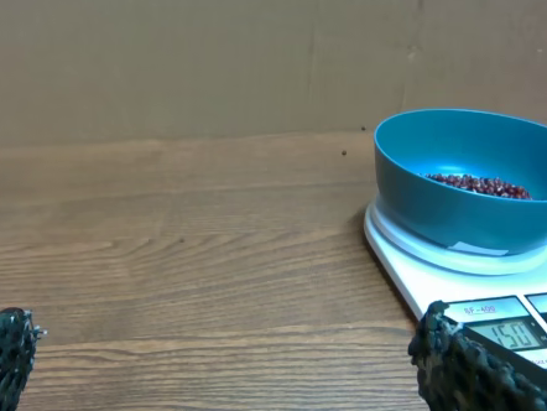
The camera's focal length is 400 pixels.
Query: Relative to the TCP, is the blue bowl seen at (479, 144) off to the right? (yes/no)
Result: Yes.
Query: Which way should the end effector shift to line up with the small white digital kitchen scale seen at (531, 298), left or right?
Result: Right, that's it.
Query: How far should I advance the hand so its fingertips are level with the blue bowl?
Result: About 11.8 in.
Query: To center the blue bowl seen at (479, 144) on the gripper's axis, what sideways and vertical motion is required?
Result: Shift 9.6 in right and 2.4 in down.
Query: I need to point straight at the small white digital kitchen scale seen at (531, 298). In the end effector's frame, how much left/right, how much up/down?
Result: It's 8.7 in right and 5.0 in down.
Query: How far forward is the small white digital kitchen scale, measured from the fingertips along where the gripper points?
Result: Still 6.1 in.
